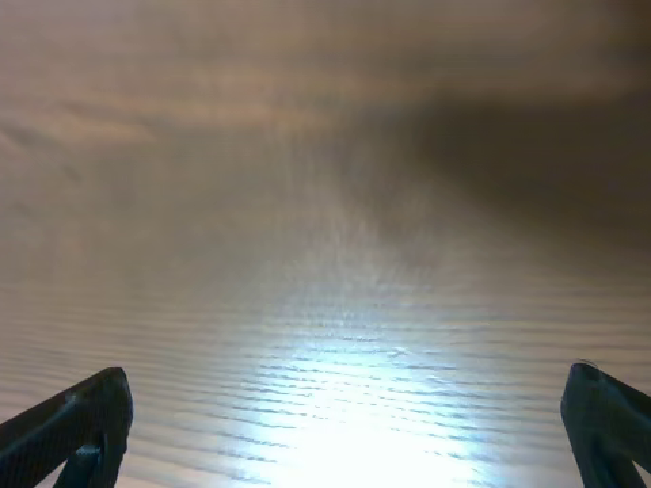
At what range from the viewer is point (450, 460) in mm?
181

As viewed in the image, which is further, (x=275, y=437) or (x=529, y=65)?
(x=275, y=437)

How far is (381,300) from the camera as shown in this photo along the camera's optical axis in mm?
190

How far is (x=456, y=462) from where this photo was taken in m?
0.181

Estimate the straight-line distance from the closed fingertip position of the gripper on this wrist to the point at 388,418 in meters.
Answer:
0.106

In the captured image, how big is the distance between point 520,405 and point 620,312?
5.3 cm

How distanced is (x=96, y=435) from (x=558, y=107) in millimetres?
184

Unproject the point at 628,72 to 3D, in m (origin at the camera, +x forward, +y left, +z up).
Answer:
(0.163, -0.117, 0.066)

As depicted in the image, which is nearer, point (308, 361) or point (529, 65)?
point (529, 65)

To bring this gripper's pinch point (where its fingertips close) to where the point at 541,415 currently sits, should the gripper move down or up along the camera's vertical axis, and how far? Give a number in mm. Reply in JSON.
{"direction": "down", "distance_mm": 34}

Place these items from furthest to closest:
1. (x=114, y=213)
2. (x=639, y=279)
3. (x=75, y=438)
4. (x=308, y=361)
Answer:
(x=114, y=213)
(x=308, y=361)
(x=639, y=279)
(x=75, y=438)

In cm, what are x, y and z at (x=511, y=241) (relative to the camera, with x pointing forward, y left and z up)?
(17.5, -7.6, 0.1)

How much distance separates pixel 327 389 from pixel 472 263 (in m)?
0.085

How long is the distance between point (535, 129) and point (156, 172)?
0.176m

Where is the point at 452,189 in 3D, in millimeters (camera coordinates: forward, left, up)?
(182, -53, 23)

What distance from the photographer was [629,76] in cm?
16.3

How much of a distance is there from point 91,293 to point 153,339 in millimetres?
44

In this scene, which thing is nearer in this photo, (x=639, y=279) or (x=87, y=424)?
(x=87, y=424)

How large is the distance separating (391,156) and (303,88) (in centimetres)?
5.2

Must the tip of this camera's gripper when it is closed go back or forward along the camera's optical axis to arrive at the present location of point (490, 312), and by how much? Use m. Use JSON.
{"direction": "forward", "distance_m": 0.082}

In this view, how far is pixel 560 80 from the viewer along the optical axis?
0.170 metres

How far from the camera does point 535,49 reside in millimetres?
173

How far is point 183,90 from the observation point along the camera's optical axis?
0.219 meters

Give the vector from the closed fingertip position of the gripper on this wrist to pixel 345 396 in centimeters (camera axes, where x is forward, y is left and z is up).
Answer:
(10.0, -0.5, -3.3)

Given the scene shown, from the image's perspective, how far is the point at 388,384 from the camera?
0.189 metres

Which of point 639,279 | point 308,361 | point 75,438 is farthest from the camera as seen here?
point 308,361

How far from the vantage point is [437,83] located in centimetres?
18.4
